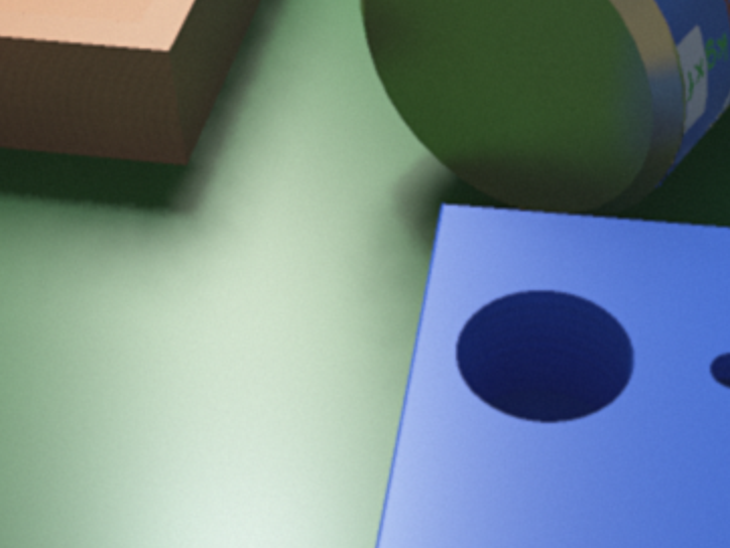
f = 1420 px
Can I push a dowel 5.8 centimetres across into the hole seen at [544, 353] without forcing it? no
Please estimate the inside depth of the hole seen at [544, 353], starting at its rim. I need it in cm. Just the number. 2.5
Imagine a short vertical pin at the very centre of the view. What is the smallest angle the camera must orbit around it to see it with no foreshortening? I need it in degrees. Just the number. 44
